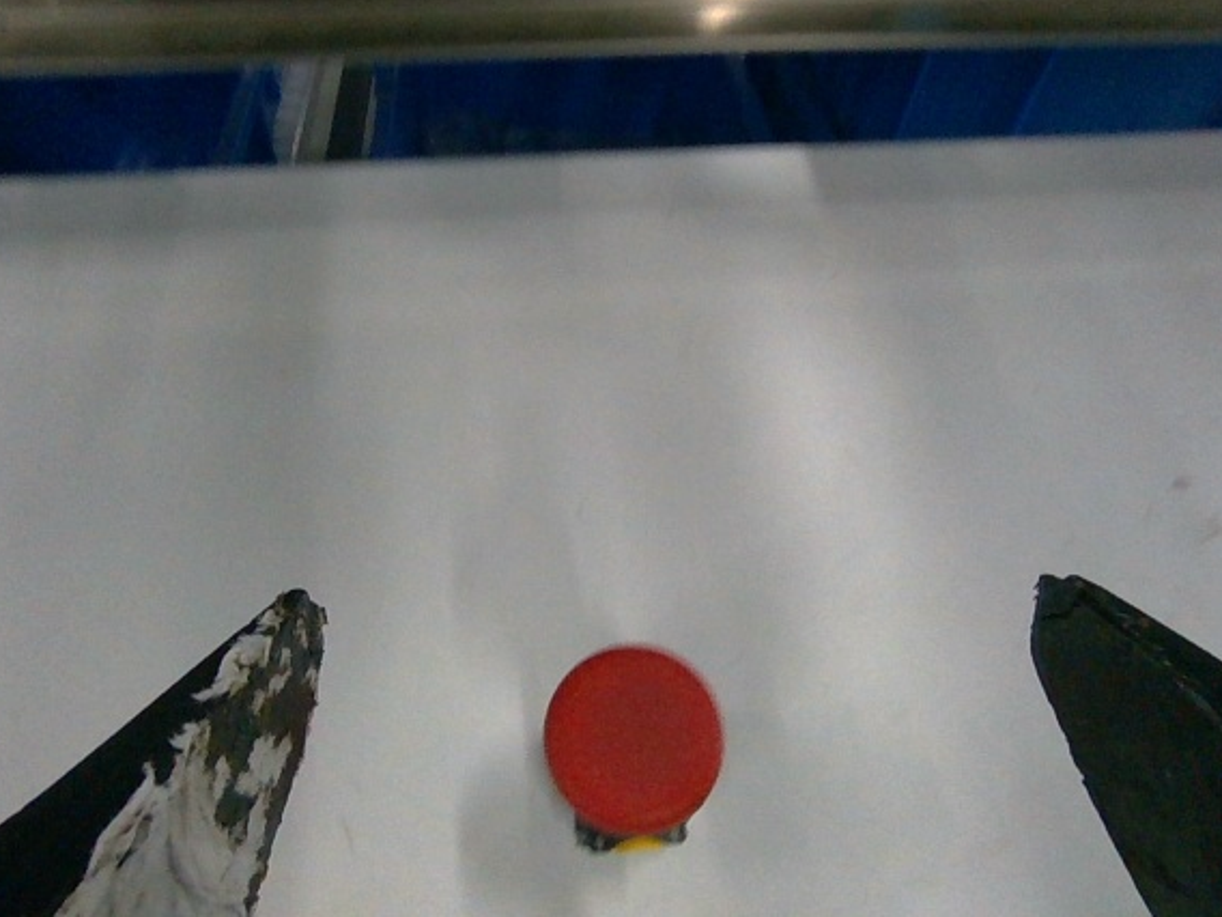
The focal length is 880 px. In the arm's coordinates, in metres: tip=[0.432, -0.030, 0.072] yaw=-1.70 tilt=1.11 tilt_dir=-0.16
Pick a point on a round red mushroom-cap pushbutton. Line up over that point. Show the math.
Round red mushroom-cap pushbutton: pixel (631, 724)
Where the gripper would land: (638, 772)
Offset right in the picture ≈ -0.001 m
Offset up in the picture ≈ 0.009 m
Picture right, in the arm's axes = (cos(yaw), sin(yaw)) = (cos(-1.70), sin(-1.70)) = (-0.129, -0.992)
Picture up, in the arm's axes = (-sin(yaw), cos(yaw)) = (0.992, -0.129)
Move = offset right × picture right + offset up × picture up = -0.001 × (-0.129, -0.992) + 0.009 × (0.992, -0.129) = (0.009, 0.000) m
Target = tip + move = (0.432, -0.030) + (0.009, 0.000) = (0.441, -0.030) m
Distance to move = √(0.009² + 0.000²) = 0.009 m
Lined up before moving (within 0.02 m)? 0.009 < 0.02, so yes
